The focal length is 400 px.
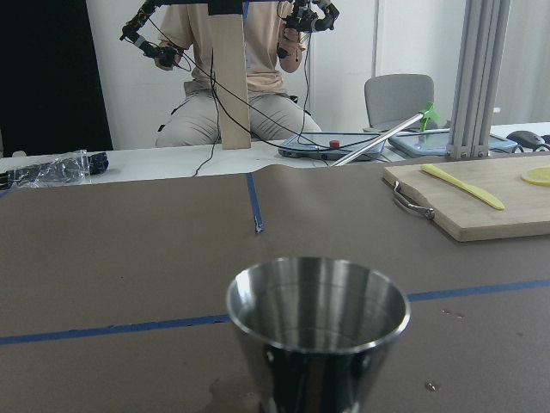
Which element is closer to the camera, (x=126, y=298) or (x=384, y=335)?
(x=384, y=335)

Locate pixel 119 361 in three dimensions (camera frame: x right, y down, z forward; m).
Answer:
(-0.113, 0.111, 0.291)

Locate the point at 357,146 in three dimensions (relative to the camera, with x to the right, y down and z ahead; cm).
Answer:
(23.1, -17.4, 112.0)

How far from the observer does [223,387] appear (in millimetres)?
265

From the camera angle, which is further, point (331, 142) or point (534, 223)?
point (331, 142)

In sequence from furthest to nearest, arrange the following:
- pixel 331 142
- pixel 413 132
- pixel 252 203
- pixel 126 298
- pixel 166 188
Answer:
1. pixel 413 132
2. pixel 331 142
3. pixel 166 188
4. pixel 252 203
5. pixel 126 298

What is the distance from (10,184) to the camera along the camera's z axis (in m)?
0.877

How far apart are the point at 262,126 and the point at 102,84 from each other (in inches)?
51.11

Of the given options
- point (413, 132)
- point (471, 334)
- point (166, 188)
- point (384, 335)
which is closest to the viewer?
point (384, 335)

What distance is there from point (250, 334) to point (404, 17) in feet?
9.055

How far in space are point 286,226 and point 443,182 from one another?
0.243 meters

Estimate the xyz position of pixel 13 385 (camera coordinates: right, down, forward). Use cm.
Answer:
(-18.1, 12.2, 27.4)

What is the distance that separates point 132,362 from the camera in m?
0.290

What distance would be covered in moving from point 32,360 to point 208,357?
0.132m

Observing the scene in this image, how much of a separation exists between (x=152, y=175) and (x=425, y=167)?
723 millimetres

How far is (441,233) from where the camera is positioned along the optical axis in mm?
457

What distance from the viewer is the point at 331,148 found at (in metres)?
1.114

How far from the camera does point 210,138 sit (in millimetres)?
1490

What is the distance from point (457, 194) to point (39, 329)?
489mm

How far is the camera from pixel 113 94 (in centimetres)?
238.9

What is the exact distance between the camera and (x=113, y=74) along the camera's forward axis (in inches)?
92.50

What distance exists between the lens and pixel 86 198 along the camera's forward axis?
61.7cm
